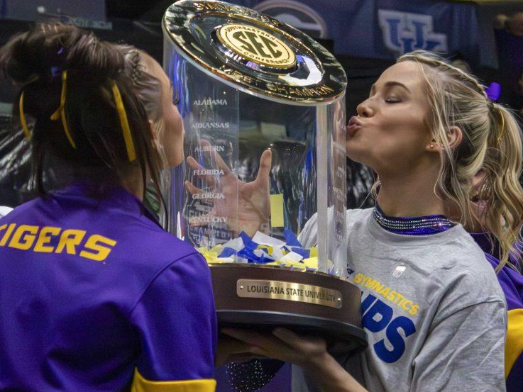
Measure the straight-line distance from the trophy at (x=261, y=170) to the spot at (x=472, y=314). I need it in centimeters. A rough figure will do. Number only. 37
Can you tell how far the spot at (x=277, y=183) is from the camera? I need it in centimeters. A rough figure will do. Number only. 226
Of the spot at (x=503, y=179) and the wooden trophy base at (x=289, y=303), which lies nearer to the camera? wooden trophy base at (x=289, y=303)
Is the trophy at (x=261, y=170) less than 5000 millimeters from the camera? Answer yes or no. Yes
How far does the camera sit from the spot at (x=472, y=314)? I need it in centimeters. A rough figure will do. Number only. 206
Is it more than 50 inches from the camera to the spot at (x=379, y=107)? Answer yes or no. Yes
